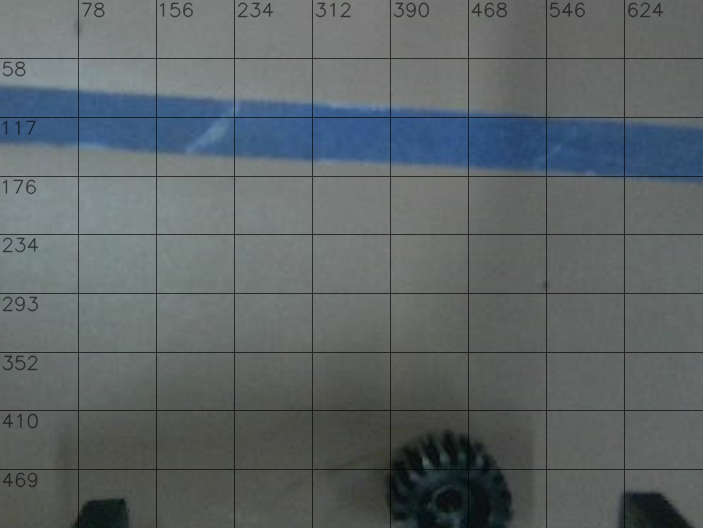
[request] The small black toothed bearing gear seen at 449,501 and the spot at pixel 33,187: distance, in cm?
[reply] 9
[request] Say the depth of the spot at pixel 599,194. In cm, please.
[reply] 15
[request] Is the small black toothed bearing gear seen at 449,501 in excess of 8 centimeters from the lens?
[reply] yes
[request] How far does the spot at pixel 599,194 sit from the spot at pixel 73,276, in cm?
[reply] 10
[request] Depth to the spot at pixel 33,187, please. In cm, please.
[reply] 14
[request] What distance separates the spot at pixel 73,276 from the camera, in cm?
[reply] 14
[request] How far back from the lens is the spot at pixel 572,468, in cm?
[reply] 16
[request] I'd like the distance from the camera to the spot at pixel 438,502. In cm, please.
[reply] 15
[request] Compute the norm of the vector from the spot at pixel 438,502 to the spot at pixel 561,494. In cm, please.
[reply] 3
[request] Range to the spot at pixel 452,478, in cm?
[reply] 15
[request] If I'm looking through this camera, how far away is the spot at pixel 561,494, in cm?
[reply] 16
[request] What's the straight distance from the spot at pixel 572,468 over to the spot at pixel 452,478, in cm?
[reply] 3
